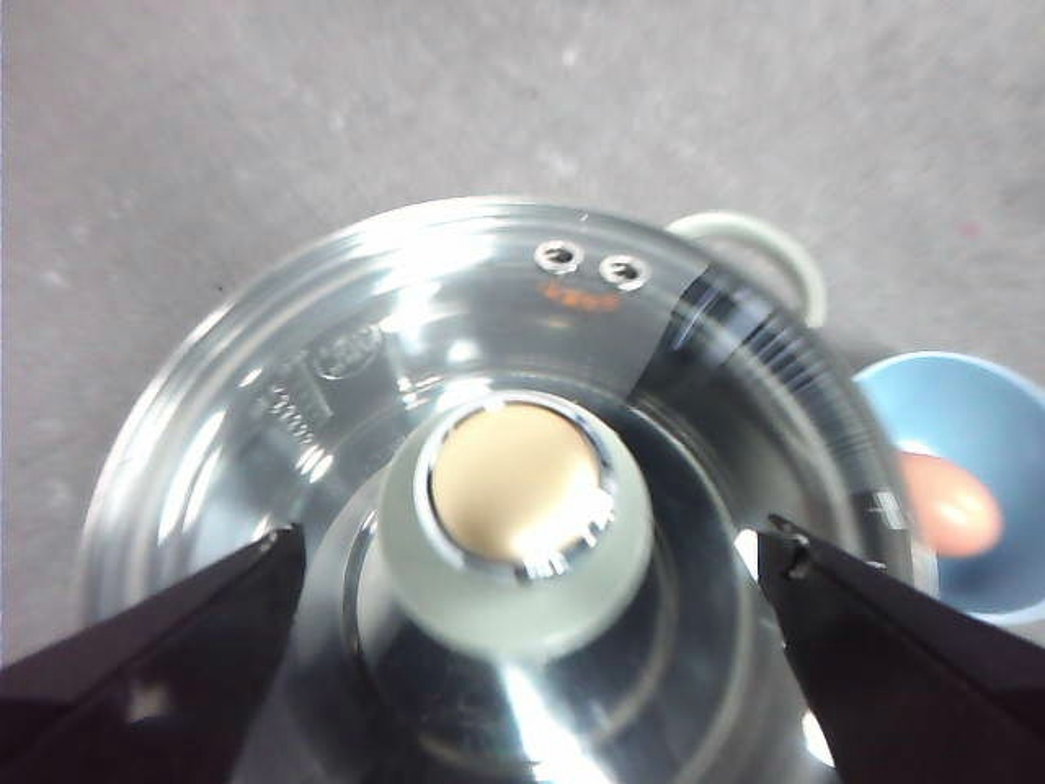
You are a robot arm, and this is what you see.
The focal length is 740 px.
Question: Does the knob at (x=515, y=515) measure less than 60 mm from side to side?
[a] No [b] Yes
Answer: b

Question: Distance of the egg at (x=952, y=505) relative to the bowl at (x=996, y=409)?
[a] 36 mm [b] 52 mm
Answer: b

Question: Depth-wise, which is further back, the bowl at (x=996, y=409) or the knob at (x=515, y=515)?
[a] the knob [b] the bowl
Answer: b

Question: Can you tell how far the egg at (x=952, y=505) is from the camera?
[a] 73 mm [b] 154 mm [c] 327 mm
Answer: c

